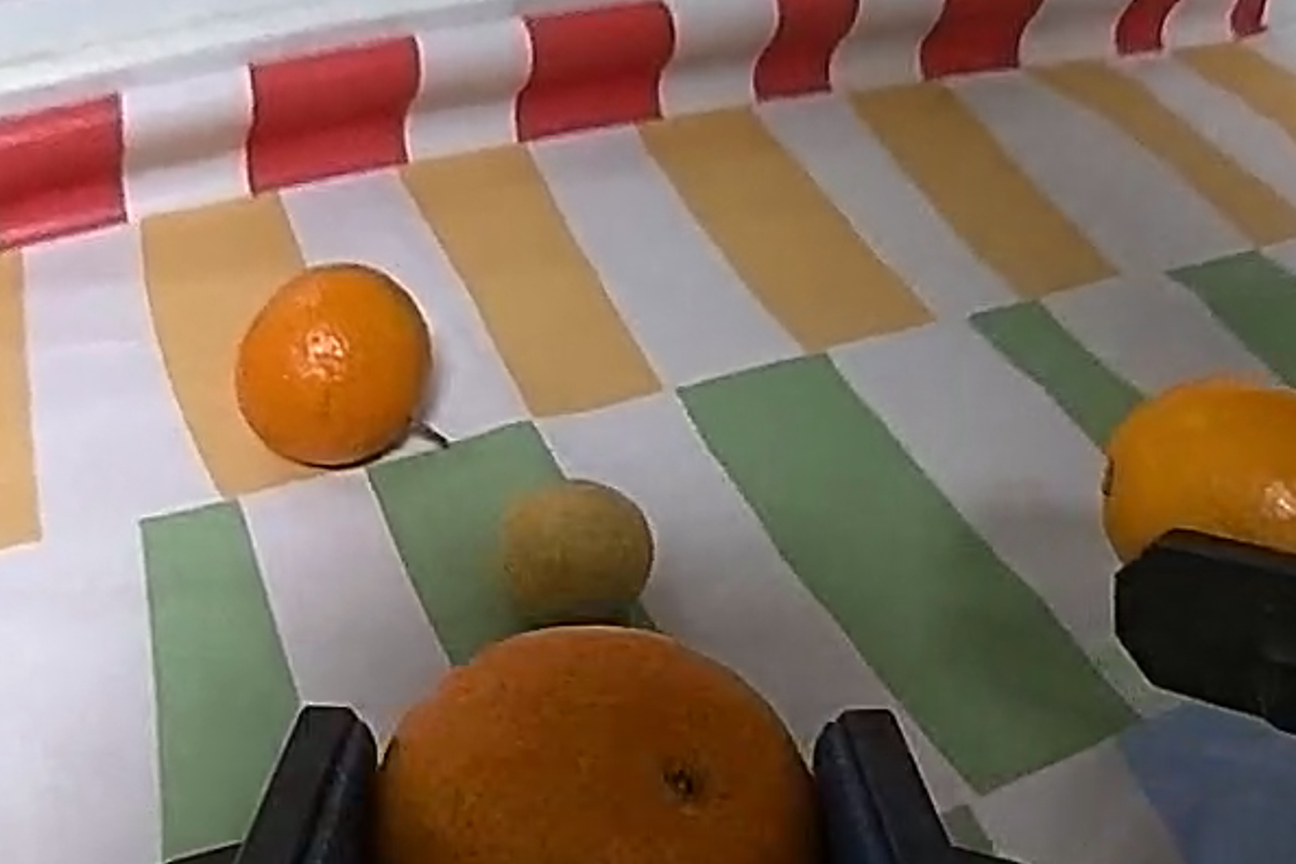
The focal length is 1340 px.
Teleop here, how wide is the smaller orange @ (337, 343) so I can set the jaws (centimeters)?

3.8 cm.

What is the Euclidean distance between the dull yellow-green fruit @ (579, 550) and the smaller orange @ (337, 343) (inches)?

2.5 in.

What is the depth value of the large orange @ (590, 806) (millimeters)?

103 mm.

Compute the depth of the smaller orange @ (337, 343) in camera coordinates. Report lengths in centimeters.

25.3 cm.

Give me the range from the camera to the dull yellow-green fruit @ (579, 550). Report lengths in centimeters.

23.4 cm.

